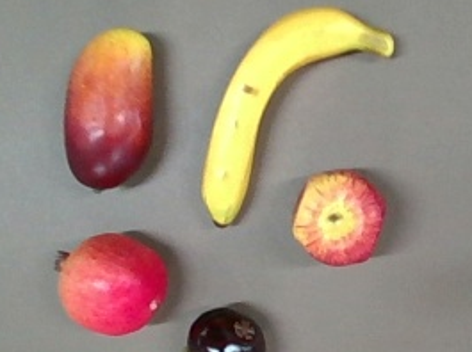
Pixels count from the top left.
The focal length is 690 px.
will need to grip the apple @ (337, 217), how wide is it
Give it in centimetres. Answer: 6.1 centimetres
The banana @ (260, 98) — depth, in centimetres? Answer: 50.6 centimetres
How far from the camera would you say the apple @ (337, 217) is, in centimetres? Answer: 48.4 centimetres
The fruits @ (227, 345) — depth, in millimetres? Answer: 520 millimetres
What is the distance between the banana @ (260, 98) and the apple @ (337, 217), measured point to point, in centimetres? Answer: 10.7 centimetres
